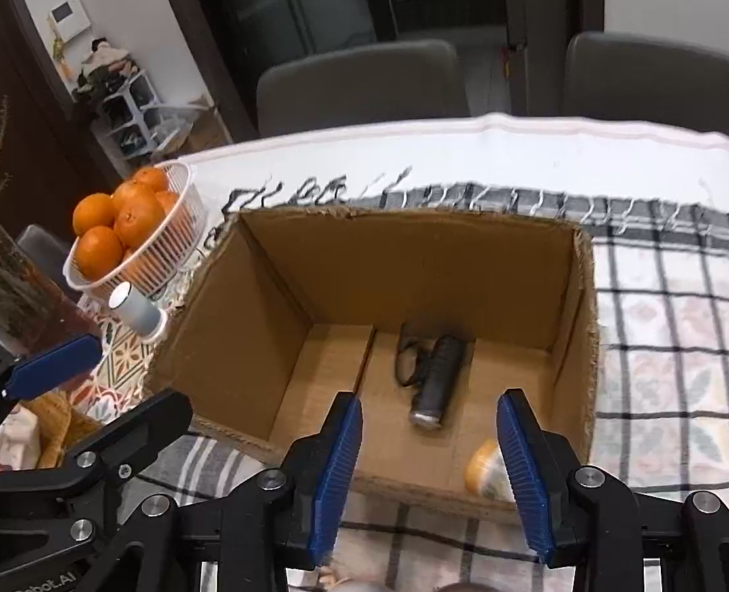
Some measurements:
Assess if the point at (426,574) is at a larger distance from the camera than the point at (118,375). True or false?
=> false
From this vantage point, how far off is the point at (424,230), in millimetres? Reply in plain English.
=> About 231mm.
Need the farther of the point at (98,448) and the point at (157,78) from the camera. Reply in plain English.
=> That's the point at (157,78).
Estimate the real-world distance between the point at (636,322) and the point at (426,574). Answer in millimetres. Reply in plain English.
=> 269mm or so.
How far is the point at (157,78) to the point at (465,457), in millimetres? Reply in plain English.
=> I get 1975mm.
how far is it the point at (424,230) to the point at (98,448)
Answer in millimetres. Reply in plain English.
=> Roughly 196mm in a straight line.
